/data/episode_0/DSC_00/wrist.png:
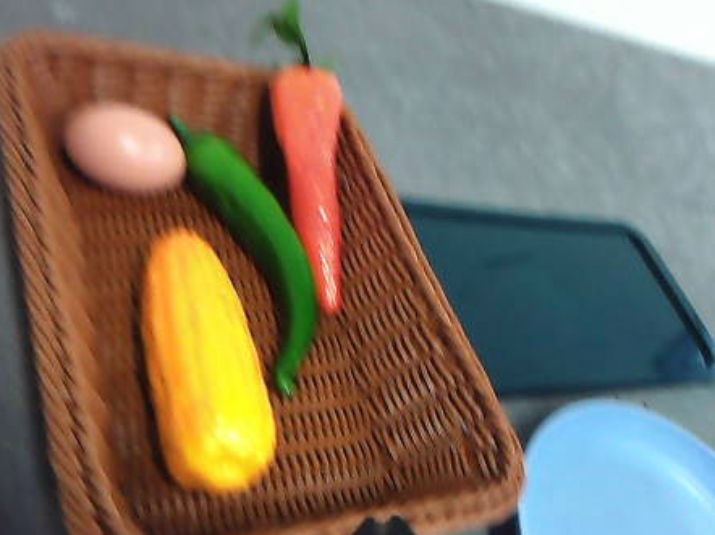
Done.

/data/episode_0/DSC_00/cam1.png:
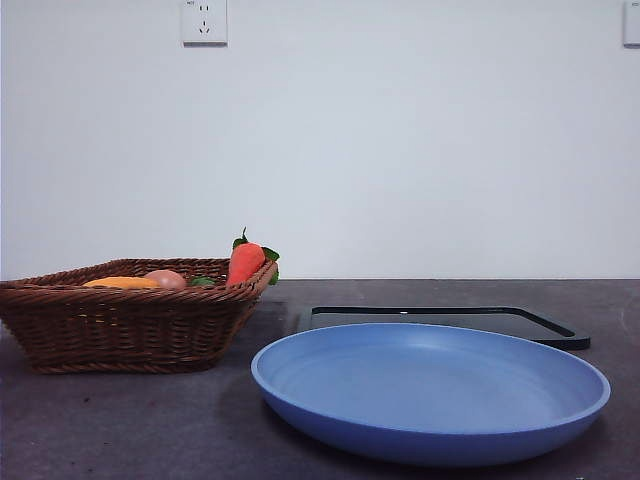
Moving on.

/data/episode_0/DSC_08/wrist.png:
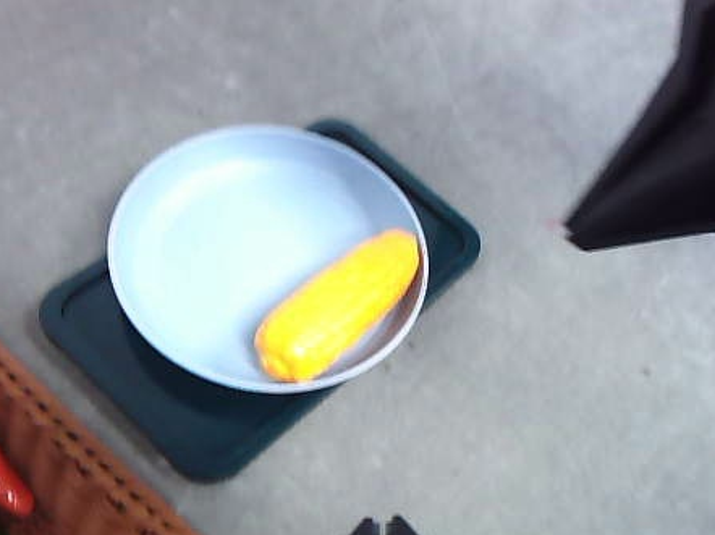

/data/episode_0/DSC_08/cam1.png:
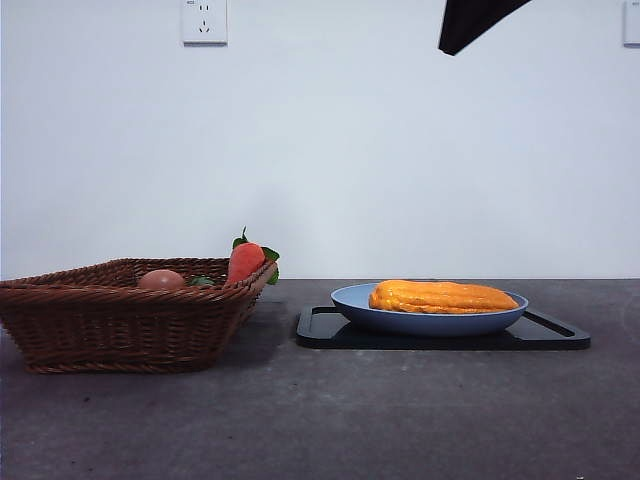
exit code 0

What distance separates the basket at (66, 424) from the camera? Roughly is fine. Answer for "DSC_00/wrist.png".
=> Roughly 27 cm from the viewpoint.
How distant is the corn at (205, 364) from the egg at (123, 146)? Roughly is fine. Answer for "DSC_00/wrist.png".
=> Looks like 15 cm.
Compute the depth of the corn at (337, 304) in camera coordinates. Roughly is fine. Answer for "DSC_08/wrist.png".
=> It's roughly 46 cm from the lens.
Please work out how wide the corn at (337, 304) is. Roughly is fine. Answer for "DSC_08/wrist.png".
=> Roughly 5 cm.
